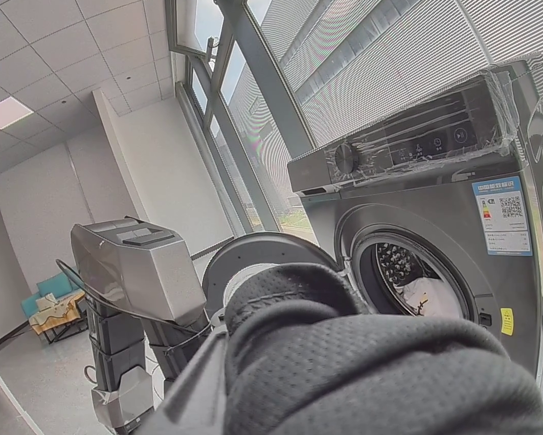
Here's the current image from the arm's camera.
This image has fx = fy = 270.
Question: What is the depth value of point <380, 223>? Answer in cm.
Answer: 50.9 centimeters.

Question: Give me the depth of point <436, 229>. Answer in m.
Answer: 0.389 meters.

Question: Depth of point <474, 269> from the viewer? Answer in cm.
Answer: 35.0 centimeters.

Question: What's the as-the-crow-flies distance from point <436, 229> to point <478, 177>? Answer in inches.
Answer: 4.7 inches.

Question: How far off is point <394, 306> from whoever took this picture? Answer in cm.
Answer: 66.5 centimeters.

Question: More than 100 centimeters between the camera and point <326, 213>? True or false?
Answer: False.

